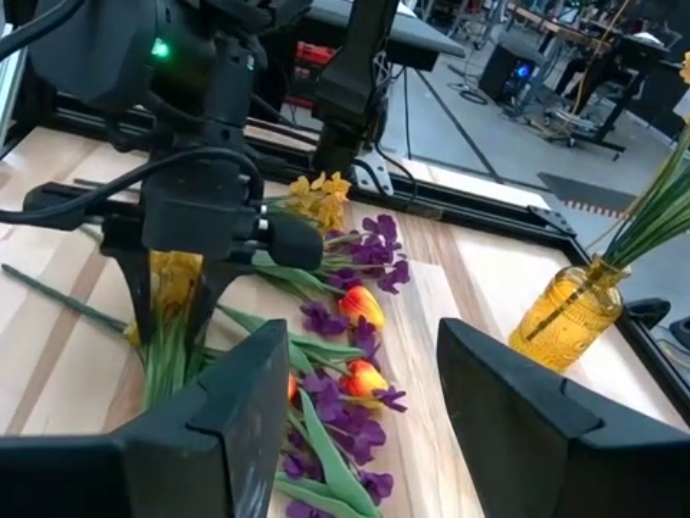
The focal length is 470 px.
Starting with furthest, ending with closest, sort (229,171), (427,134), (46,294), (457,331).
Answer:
(427,134)
(46,294)
(229,171)
(457,331)

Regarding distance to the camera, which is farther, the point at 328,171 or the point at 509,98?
the point at 509,98

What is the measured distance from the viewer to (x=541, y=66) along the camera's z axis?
15.422ft

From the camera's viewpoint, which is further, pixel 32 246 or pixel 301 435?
pixel 32 246

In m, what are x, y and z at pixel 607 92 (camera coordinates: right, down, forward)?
(2.588, -1.644, 4.717)

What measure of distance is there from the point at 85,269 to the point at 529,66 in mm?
5177

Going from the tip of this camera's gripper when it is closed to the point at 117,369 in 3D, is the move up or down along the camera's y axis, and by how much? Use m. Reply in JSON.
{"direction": "down", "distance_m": 0.060}

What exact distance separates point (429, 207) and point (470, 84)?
495.8cm

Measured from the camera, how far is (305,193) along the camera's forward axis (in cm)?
51.0

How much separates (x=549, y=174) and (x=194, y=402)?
3982mm

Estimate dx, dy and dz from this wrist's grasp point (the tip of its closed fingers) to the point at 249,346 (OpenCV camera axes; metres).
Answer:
(-0.022, -0.003, -0.022)

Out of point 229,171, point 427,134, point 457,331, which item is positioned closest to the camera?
point 457,331

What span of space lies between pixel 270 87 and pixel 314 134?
20.5cm

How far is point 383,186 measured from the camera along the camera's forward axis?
24.70 inches

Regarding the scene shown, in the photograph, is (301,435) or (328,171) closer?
(301,435)

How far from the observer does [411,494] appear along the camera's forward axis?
1.068ft

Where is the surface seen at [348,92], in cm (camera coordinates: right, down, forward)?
(0.3, -18.7, 52.4)

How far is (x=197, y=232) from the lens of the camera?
0.242m

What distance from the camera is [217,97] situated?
0.262 metres

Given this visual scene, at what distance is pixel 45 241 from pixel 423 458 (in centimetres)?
36.4

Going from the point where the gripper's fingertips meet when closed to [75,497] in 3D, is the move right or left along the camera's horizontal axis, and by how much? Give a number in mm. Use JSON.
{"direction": "left", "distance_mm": 25}

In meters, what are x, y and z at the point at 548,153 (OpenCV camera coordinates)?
(1.737, -0.906, 4.073)

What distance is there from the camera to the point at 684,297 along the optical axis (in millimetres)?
2911

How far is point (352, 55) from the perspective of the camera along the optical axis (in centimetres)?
50.5

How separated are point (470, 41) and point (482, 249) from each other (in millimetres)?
5531

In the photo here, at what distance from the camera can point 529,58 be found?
4688 mm

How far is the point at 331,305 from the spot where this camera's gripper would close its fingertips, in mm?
328
